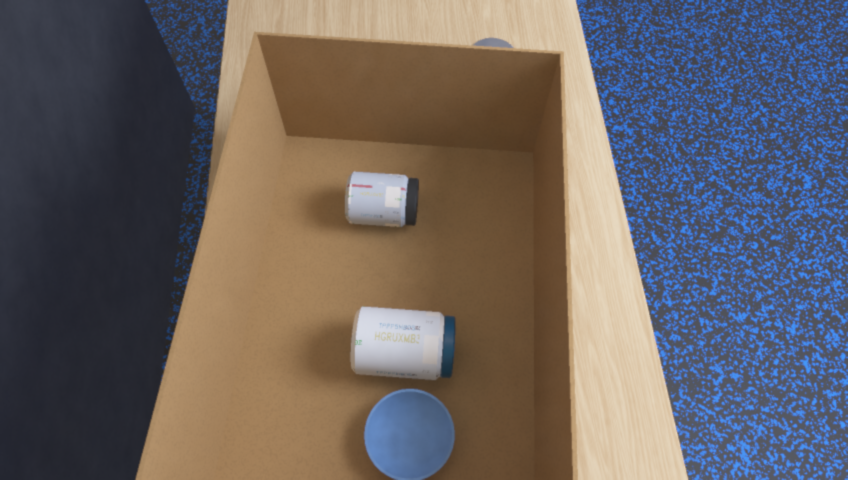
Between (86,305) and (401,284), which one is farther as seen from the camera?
(86,305)

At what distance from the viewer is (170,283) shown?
175.3 centimetres

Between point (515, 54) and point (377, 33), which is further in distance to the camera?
point (377, 33)

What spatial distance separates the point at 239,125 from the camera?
797 mm

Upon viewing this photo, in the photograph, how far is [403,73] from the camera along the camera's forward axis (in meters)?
0.886

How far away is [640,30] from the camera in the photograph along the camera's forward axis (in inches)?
87.55

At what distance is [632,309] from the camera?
90.7 centimetres

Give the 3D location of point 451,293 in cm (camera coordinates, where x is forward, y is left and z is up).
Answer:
(91.2, -3.8, -7.5)

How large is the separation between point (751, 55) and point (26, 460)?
2.287 meters

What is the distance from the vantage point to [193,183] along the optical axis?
192.0cm

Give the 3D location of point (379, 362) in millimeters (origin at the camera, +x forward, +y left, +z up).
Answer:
(795, 54, -150)

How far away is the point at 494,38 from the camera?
109.2cm

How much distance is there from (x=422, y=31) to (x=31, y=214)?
0.738 metres

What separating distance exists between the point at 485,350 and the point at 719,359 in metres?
1.077

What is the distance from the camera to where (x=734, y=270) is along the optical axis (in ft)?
5.932

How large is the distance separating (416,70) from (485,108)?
12.2 cm

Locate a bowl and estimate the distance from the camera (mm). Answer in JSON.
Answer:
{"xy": [409, 434], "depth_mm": 818}

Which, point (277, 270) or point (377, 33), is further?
point (377, 33)
